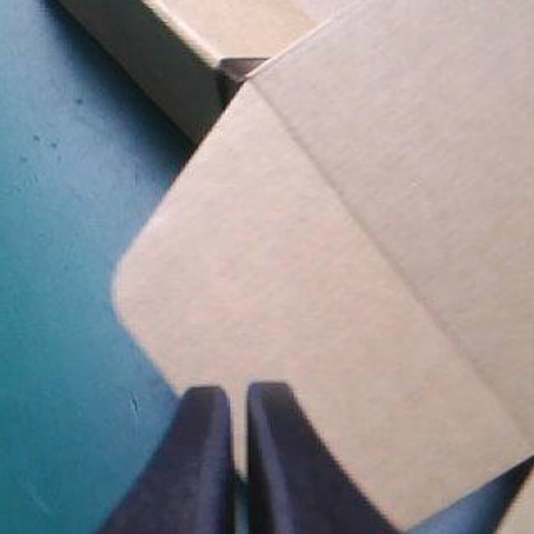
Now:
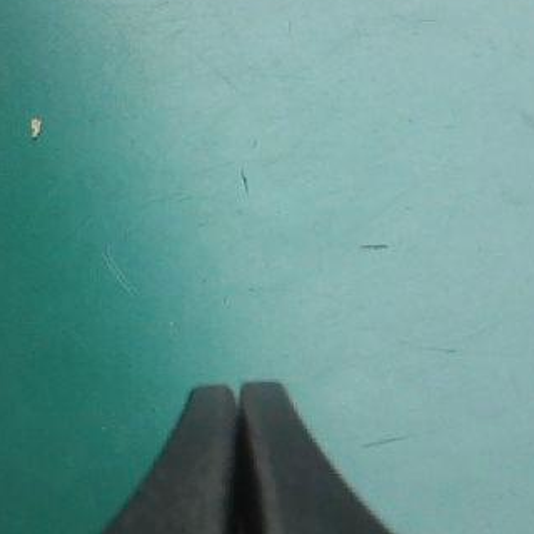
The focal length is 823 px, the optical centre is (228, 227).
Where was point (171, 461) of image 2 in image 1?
on the gripper
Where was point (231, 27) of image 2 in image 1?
[107, 262]
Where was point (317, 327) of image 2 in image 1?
hidden
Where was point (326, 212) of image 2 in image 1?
hidden
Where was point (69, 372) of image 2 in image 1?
out of view
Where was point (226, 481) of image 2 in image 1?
on the gripper
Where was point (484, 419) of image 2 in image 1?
out of view
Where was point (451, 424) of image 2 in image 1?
out of view
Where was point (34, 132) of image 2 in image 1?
out of view
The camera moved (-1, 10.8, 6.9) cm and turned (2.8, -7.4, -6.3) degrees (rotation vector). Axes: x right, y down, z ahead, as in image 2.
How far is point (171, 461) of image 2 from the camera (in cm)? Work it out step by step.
Same point in image 1: it moves with the camera, so can't triangulate
Depth by eye ≈ 9.3 cm
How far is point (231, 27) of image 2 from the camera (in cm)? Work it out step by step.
Same point in image 1: (107, 262)
Lens distortion: small
Without the rotation = (107, 262) rotated by (-2.8, 7.4, 6.3) degrees = (208, 294)
Parallax in y = 294 - 27 = 267 px
Pixels from centre = 294 - 227 = 67 px
Depth = (focal length * move down - pixels from centre * move ahead) / parallax = (823 * 10.8 - 67 * 6.9) / 267 = (8888.4 - 462.3) / 267 = 8426.1 / 267 = 31.6 cm
